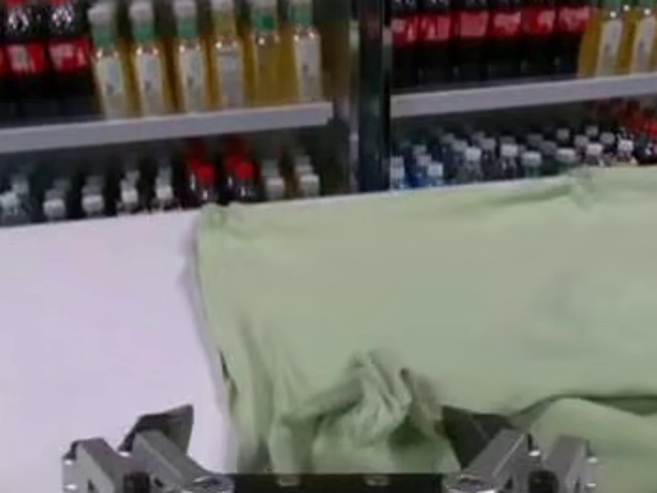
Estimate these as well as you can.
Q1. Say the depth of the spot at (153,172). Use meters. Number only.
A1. 1.321

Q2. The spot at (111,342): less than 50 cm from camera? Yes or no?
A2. Yes.

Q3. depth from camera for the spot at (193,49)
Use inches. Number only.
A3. 43.9

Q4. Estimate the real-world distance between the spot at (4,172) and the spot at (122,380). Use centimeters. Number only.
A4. 118.1

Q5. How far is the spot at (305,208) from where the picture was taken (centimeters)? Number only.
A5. 47.5

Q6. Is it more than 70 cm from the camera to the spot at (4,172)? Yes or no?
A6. Yes.

